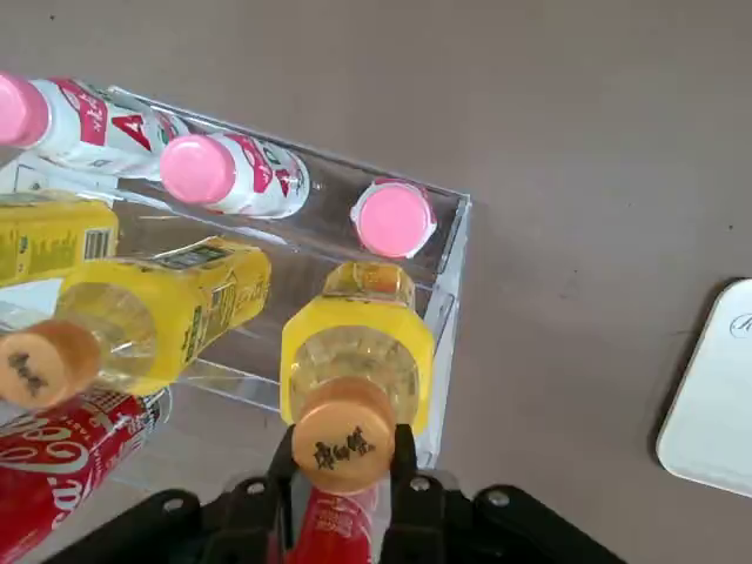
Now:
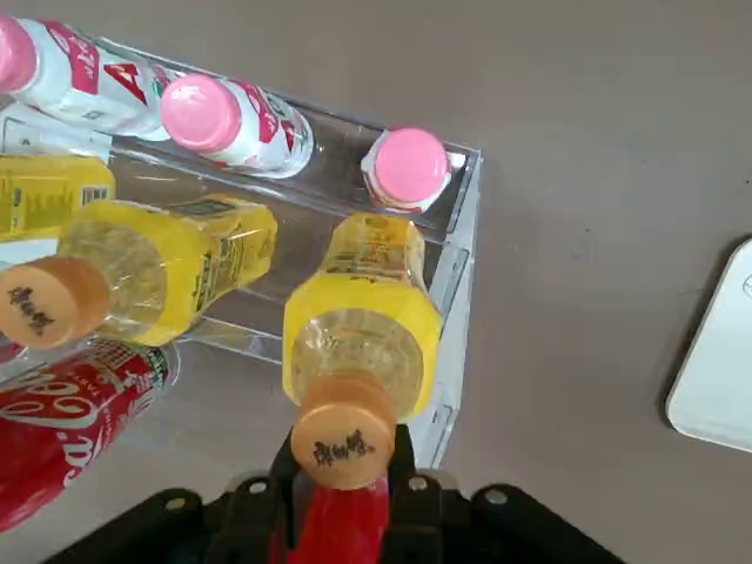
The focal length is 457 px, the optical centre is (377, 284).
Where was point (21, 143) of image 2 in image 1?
[31, 188]
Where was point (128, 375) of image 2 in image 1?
[120, 417]
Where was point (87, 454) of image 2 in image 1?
[76, 497]
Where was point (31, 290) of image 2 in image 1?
[27, 356]
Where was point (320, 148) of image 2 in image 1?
[317, 187]
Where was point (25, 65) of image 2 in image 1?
[38, 123]
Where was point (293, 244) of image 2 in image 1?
[288, 281]
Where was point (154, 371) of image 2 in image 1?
[146, 412]
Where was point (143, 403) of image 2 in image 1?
[134, 444]
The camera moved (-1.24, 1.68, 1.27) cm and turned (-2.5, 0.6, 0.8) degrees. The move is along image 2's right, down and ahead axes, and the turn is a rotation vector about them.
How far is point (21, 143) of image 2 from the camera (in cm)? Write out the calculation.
In image 1: (31, 188)
Lens distortion: small
Corrected for the turn = (31, 188) rotated by (2.5, -0.6, -0.8) degrees = (18, 171)
Disparity in y = 171 - 143 = 28 px
Pixels from centre = 171 - 284 = -113 px
Depth = (focal length * move down - pixels from centre * move ahead) / disparity = (457 * 1.68 - (-113) * 1.27) / 28 = (767.76 - (-143.51)) / 28 = 911.27 / 28 = 32.5 cm
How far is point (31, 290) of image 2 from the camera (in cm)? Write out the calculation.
In image 1: (27, 356)
Lens distortion: small
Corrected for the turn = (27, 356) rotated by (2.5, -0.6, -0.8) degrees = (22, 341)
Disparity in y = 341 - 290 = 51 px
Pixels from centre = 341 - 284 = 57 px
Depth = (focal length * move down - pixels from centre * move ahead) / disparity = (457 * 1.68 - 57 * 1.27) / 51 = (767.76 - 72.39) / 51 = 695.37 / 51 = 13.6 cm
